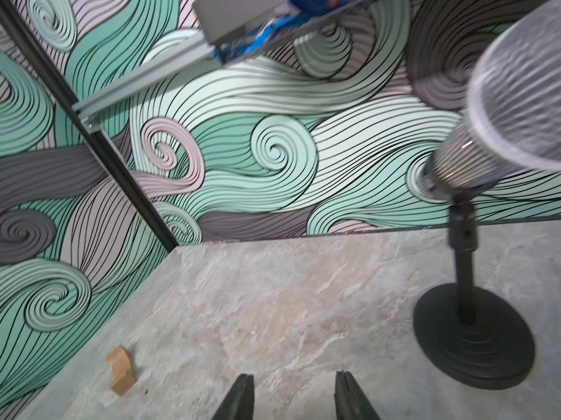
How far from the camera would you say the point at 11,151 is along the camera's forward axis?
48.6 centimetres

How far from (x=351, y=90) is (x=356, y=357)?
1.161 feet

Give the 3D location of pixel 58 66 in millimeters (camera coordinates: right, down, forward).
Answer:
(-462, -279, 510)

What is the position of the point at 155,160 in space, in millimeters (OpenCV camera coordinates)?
(-297, -111, 578)

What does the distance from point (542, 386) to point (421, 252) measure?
0.534 feet

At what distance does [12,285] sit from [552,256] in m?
0.857

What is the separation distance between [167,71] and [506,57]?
45.7cm

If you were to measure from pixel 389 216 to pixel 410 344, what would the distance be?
19.6 cm

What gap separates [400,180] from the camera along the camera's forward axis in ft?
1.368

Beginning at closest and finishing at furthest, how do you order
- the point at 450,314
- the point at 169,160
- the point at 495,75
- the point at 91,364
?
the point at 495,75 < the point at 450,314 < the point at 91,364 < the point at 169,160

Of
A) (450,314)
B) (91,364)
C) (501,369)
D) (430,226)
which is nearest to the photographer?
(501,369)

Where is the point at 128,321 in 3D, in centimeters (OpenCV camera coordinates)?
(-28.8, 19.9, 46.4)

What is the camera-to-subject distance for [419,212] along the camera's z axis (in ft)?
1.243

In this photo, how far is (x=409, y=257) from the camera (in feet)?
1.095

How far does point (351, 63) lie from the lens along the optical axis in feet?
1.153

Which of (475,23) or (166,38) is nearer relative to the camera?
(475,23)

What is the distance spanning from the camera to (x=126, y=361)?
0.383 meters

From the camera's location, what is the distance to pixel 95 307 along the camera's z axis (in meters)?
0.573

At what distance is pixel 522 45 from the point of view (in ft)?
0.324

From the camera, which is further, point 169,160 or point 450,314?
point 169,160

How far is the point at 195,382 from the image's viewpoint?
32.5 cm

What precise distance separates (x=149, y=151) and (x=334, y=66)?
17.63 inches

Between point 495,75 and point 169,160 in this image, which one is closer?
point 495,75
